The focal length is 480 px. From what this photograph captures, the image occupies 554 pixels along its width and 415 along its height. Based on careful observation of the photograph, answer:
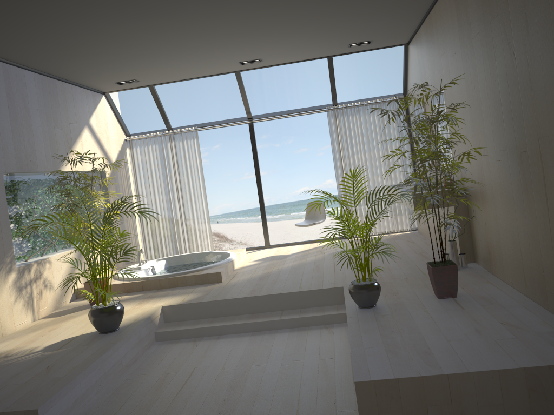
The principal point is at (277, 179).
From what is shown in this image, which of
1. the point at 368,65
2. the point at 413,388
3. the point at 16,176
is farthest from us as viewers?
the point at 368,65

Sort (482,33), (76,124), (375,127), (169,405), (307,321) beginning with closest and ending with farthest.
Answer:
(169,405)
(482,33)
(307,321)
(76,124)
(375,127)

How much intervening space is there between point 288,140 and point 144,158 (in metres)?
10.5

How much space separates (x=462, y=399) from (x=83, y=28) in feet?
13.9

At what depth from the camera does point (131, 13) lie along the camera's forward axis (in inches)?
167

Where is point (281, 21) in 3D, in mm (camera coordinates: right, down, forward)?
(43, -1656, 5047)

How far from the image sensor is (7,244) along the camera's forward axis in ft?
15.5

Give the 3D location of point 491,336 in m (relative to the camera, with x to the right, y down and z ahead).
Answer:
(1.32, 0.97, 2.94)

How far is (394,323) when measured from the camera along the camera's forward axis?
340cm

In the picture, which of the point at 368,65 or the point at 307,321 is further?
the point at 368,65

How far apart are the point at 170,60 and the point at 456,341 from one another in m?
4.62

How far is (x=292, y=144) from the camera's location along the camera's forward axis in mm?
17943

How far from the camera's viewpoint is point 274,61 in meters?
6.80

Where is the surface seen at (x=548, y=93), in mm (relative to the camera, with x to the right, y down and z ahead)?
(1602, -505, 2823)

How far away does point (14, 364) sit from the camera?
3645 mm

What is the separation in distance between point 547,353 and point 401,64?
15505 mm

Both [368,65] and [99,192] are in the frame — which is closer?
[99,192]

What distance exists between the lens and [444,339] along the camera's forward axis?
2997 millimetres

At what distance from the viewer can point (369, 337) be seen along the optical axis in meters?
3.20

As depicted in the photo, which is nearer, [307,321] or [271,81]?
[307,321]

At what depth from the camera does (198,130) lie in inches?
307

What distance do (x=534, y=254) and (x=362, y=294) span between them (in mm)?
1257

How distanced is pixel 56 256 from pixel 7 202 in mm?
935
